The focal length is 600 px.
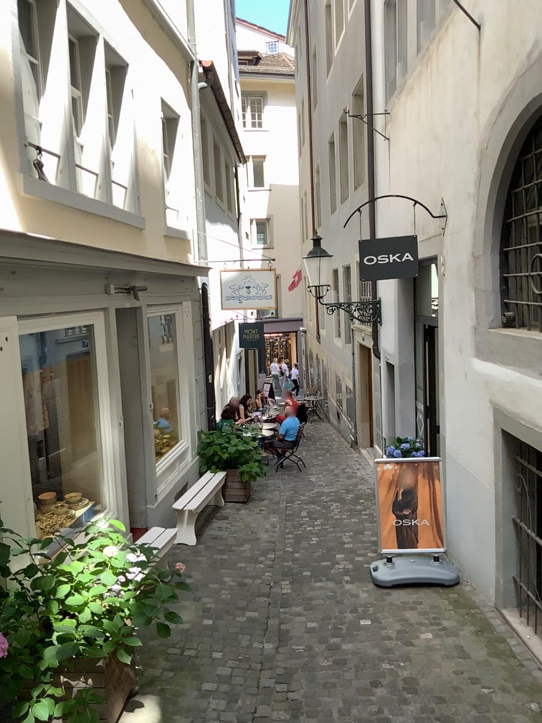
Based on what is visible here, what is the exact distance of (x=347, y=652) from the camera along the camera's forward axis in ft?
14.2

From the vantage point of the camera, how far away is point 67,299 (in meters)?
4.73

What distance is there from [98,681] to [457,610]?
9.48 feet

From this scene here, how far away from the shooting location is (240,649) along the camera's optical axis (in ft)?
14.5

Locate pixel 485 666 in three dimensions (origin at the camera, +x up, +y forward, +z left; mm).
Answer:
(-2068, 4055, -1438)

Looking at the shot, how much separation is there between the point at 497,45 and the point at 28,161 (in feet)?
10.8

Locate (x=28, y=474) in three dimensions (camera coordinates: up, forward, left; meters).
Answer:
(-0.78, 4.08, 1.65)

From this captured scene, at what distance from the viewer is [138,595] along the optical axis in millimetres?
3785

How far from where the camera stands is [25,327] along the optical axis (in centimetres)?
422

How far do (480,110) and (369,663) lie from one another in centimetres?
398

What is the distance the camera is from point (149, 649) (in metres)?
4.34

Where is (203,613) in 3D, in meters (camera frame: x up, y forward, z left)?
(-2.09, 4.97, 0.57)

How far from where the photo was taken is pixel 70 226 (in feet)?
15.5

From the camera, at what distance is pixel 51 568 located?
3424mm

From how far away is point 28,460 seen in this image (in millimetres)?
4129
